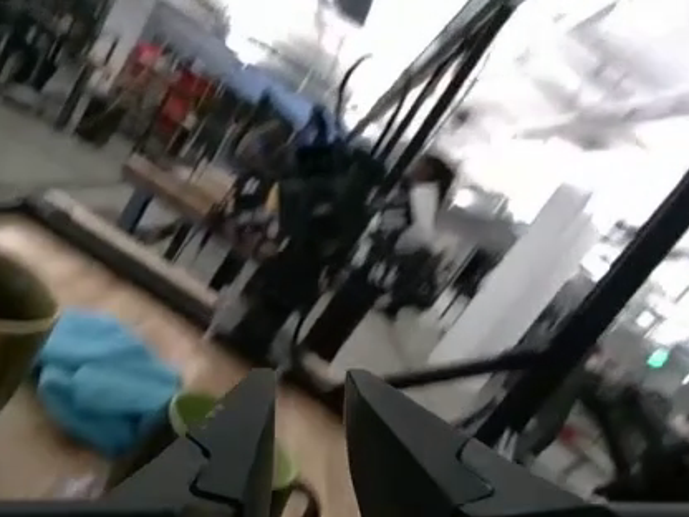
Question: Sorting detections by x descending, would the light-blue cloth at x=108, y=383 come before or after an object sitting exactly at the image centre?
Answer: After

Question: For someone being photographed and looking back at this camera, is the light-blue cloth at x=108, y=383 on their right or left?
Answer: Right

